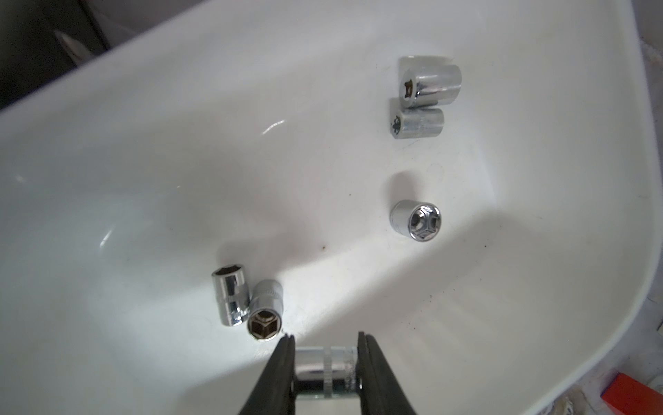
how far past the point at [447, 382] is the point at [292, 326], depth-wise roughly 2.4 cm
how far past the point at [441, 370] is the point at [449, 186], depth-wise roughly 2.5 cm
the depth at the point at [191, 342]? roughly 12.4 cm
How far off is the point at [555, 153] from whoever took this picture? roughly 10.9 cm
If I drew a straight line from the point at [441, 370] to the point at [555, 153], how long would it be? roughly 11.1 cm
